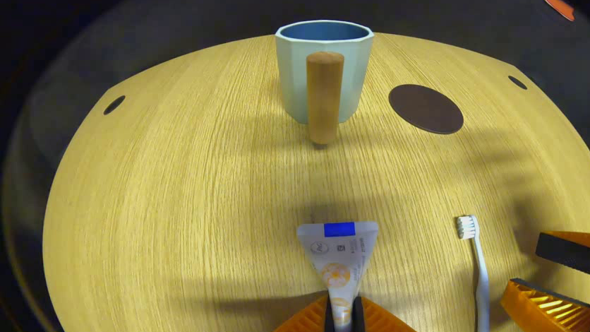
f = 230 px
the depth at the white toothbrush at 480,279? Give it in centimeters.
10.7 cm
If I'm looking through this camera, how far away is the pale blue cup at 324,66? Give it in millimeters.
121 mm
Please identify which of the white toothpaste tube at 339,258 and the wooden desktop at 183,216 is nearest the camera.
The white toothpaste tube
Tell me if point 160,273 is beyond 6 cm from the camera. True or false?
True
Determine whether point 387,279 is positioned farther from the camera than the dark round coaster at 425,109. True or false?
False
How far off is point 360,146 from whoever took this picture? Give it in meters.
0.192 m
